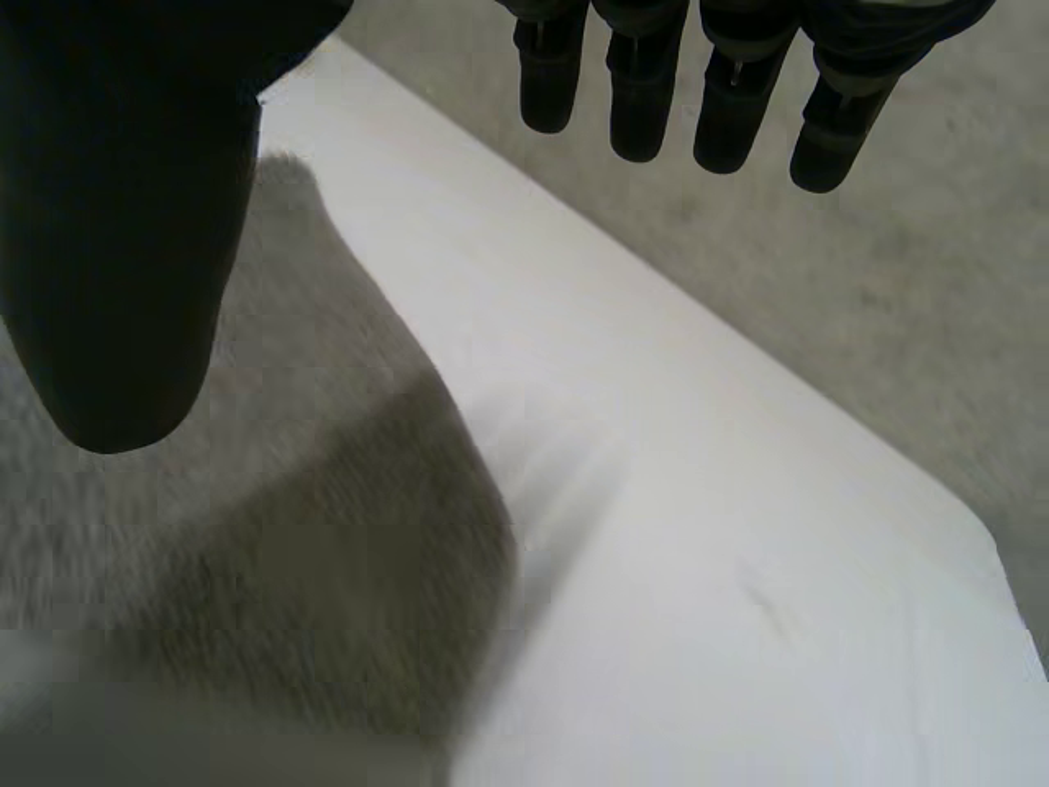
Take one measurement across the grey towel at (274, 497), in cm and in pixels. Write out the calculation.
True span ≈ 20.7 cm
Endpoints: (61, 634), (445, 389)
Span in the image = √((445 − 61)² + (634 − 389)²) = 456 px
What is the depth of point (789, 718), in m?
0.308
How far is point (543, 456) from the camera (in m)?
0.364
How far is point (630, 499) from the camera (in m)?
0.374
